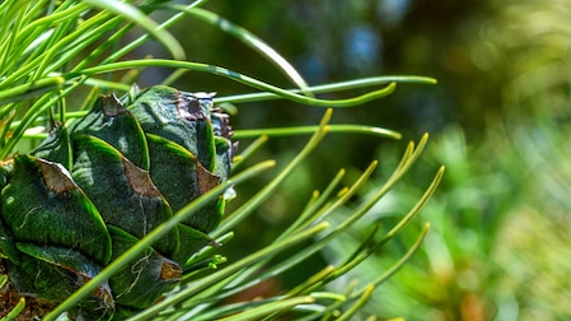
true distance the green pine cone seen at (x=112, y=199) to the spot at pixel (x=70, y=247) ... 0.016 m.
the green pine cone seen at (x=112, y=199) distance to camera ... 0.313 m.
the spot at pixel (x=78, y=187) to the spot at pixel (x=33, y=261) straight line ... 0.024 m.
camera range to the spot at pixel (x=78, y=187) ... 0.309 m.
the spot at pixel (x=98, y=145) depth estimate ... 0.314 m.
the spot at pixel (x=33, y=261) camera distance ... 0.319 m.
measured depth of the spot at pixel (x=70, y=247) ... 0.314 m.
